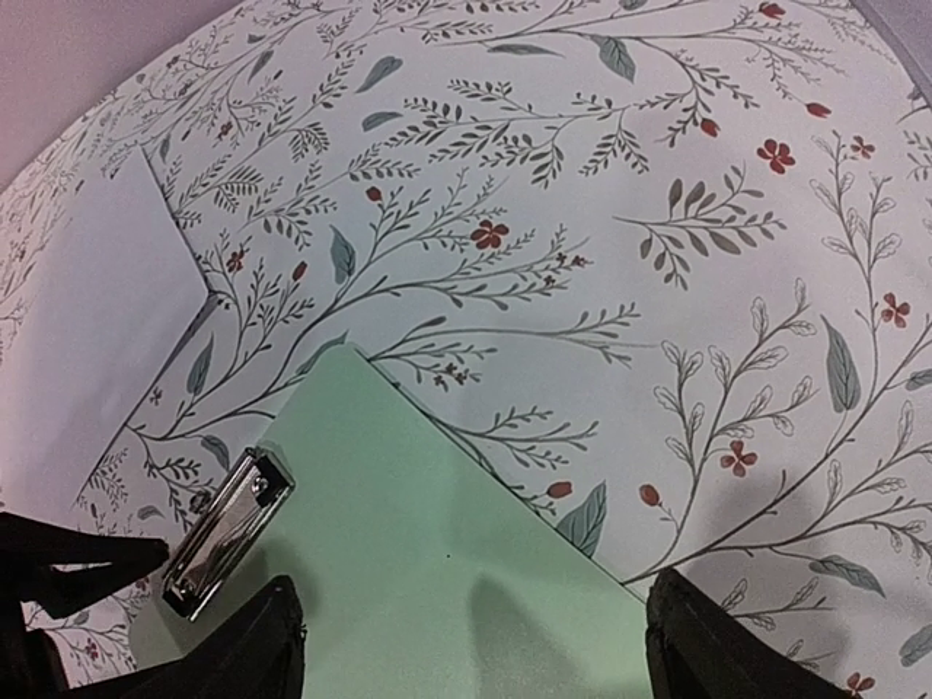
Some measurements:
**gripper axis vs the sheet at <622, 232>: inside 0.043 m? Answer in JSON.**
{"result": false}

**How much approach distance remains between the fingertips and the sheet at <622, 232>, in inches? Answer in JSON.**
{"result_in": 4.7}

